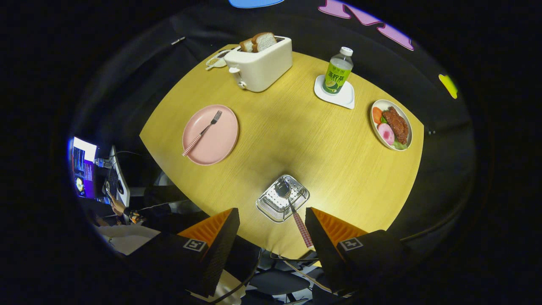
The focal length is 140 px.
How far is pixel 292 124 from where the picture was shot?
1.243 ft

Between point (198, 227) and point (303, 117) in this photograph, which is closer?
point (198, 227)

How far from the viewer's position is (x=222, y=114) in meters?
0.40

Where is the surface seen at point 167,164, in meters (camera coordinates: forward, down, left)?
(0.399, 0.028, 0.397)

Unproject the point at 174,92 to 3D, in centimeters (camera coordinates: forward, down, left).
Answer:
(46.3, -36.8, 48.8)

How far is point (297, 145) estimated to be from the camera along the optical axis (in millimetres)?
368

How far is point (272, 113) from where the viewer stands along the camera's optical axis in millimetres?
391

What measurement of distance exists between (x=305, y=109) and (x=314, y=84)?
0.11 metres

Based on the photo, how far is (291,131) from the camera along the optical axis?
37.6cm

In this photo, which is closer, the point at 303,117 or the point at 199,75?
the point at 303,117

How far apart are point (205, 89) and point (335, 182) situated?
59.6cm

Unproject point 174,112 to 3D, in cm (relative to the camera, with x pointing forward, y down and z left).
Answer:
(43.5, -21.8, 41.5)

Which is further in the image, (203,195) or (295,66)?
(295,66)

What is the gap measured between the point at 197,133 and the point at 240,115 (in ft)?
0.52

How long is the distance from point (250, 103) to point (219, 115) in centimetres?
10.8

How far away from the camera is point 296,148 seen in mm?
366

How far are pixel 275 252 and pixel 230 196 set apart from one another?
23.1 cm

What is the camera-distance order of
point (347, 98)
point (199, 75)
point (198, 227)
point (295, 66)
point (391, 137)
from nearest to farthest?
point (198, 227) → point (391, 137) → point (347, 98) → point (295, 66) → point (199, 75)

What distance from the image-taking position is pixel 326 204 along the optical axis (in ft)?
1.08

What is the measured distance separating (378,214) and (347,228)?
0.35m

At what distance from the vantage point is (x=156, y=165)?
1054mm

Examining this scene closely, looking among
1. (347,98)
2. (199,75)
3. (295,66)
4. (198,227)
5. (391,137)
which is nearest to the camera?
(198,227)

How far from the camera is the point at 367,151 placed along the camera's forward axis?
33.6 cm
